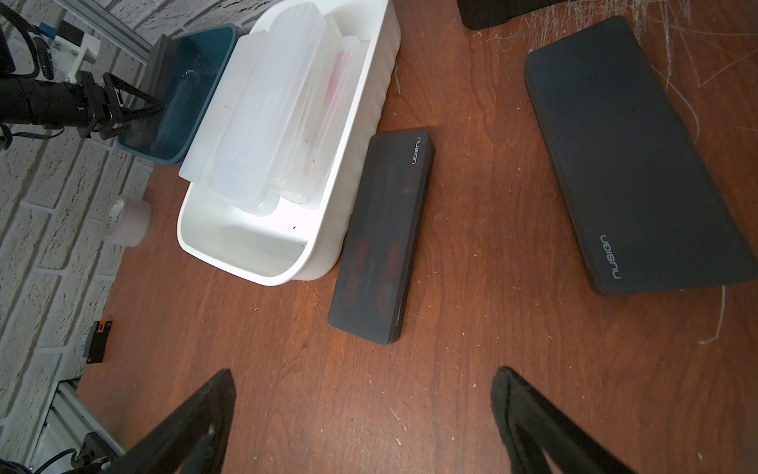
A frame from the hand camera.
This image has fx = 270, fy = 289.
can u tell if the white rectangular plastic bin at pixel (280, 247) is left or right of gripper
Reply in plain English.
The white rectangular plastic bin at pixel (280, 247) is positioned to the gripper's left.
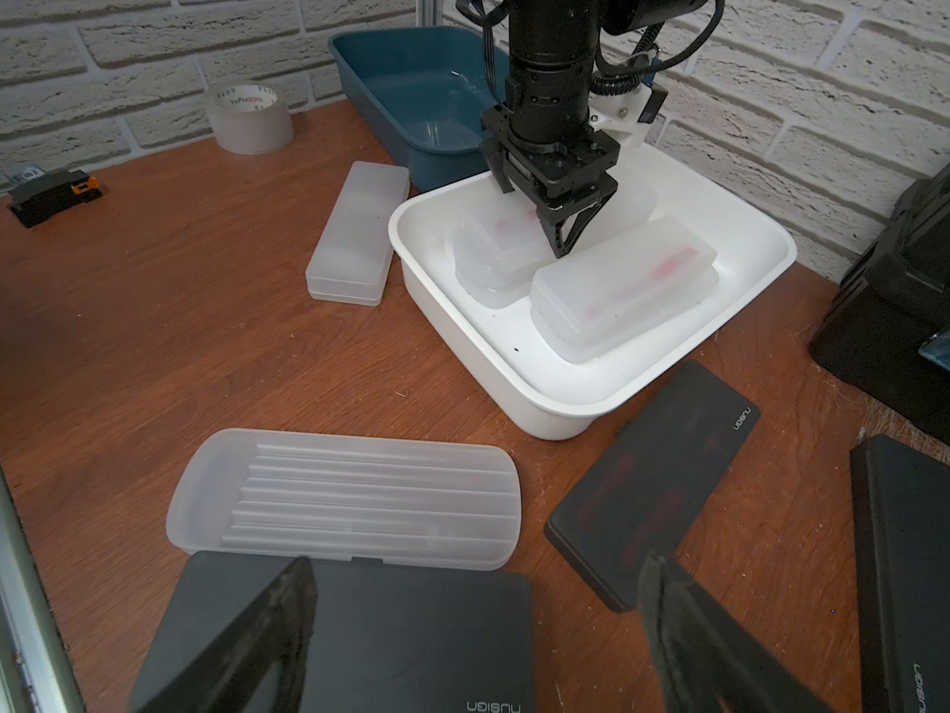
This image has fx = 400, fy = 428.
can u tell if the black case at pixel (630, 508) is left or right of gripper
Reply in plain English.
The black case at pixel (630, 508) is positioned to the gripper's right.
